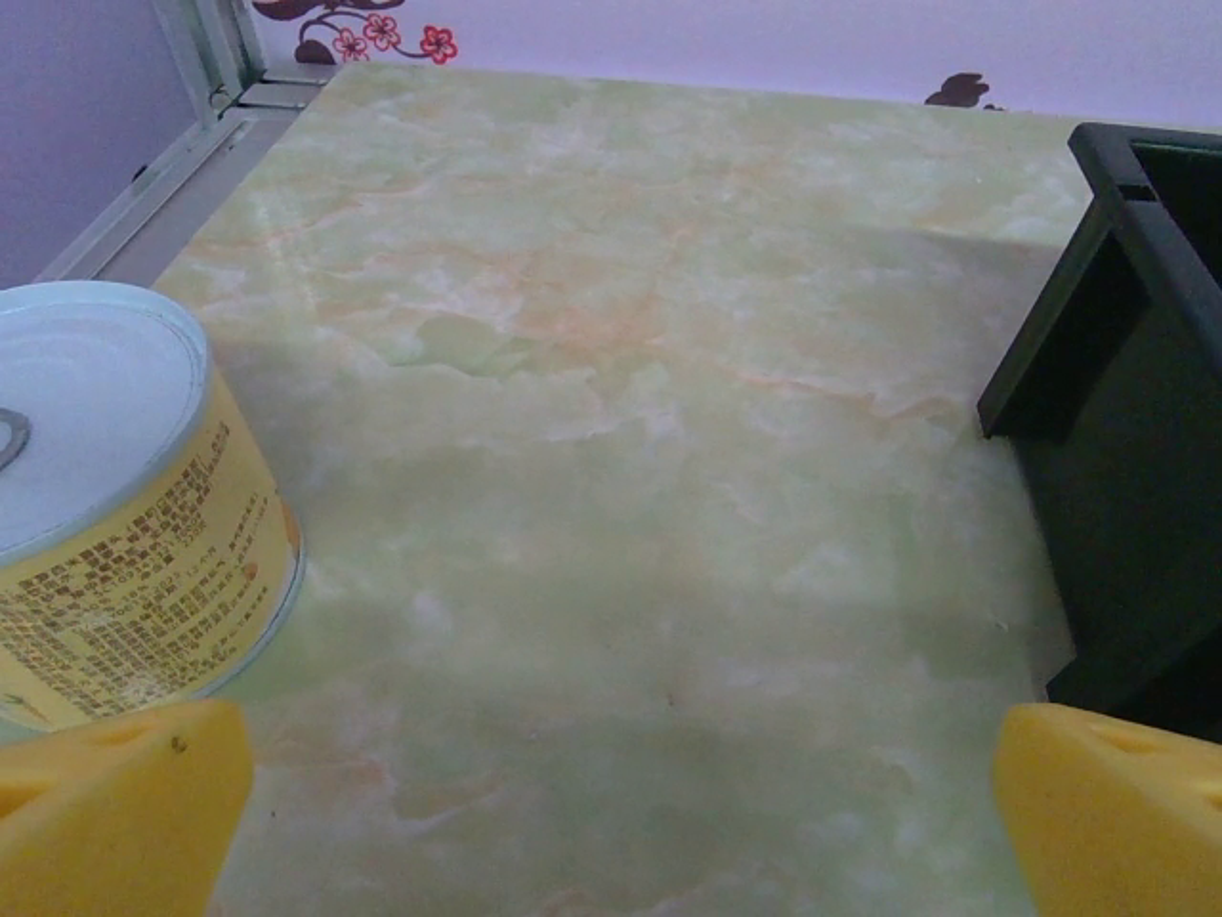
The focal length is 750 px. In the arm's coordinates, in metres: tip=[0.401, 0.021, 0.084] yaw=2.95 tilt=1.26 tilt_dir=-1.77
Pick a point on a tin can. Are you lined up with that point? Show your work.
Tin can: at (115, 516)
Going straight down, the gripper lands at: (607, 853)
Error right in the image ≈ -0.085 m
Error up in the image ≈ 0.033 m
Image right, in the arm's axes = (cos(yaw), sin(yaw)) = (cos(2.95), sin(2.95)) = (-0.982, 0.190)
Image up, in the arm's axes = (-sin(yaw), cos(yaw)) = (-0.190, -0.982)
Move = error right * image right + error up * image up = -0.085 * (-0.982, 0.190) + 0.033 * (-0.190, -0.982) = (0.077, -0.049) m
Target = tip + move = (0.401, 0.021) + (0.077, -0.049) = (0.478, -0.028) m
Distance to move = sqrt(0.077^2 + (-0.049)^2) = 0.091 m
Lined up (within 0.02 m)? 0.091 >= 0.02, so no
